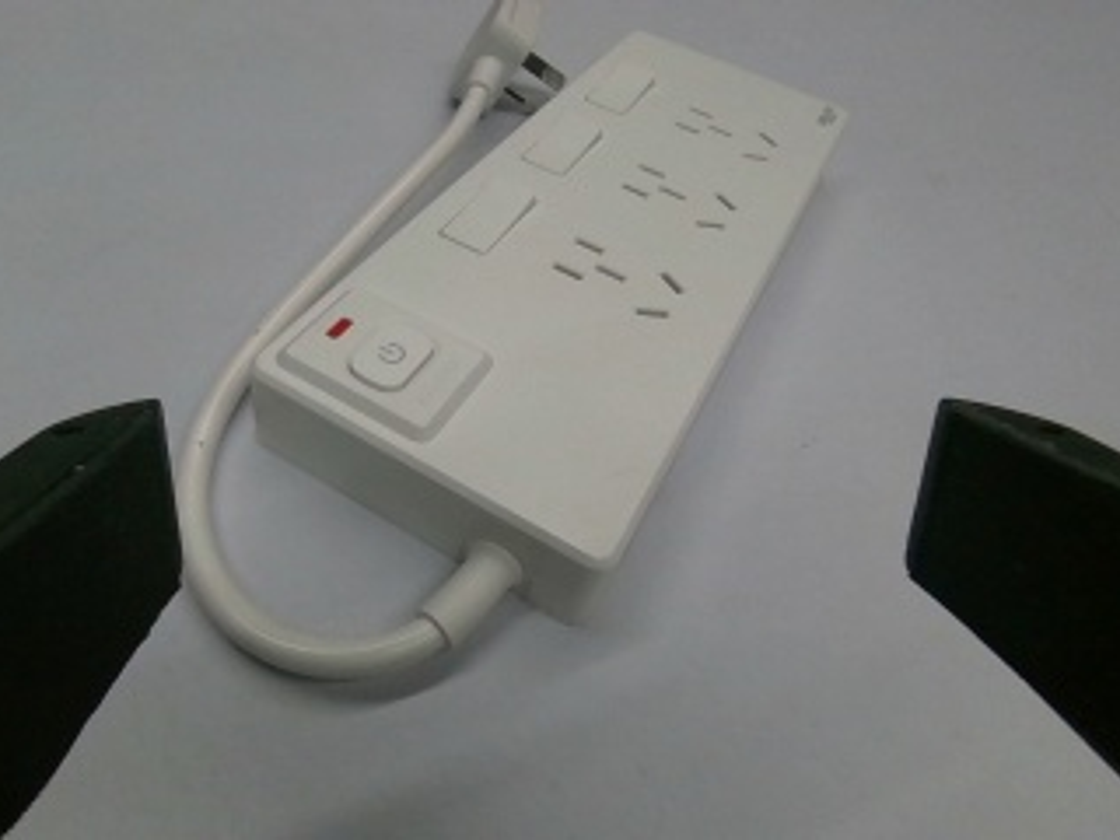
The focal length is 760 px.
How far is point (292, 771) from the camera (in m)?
0.134
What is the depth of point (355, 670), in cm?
14.0
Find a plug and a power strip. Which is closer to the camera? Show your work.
Plug: pixel (502, 43), depth ≈ 25.3 cm
Power strip: pixel (481, 386), depth ≈ 16.3 cm
Depths: 16.3 < 25.3
Closer to the camera: power strip
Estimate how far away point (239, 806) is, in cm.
12.9
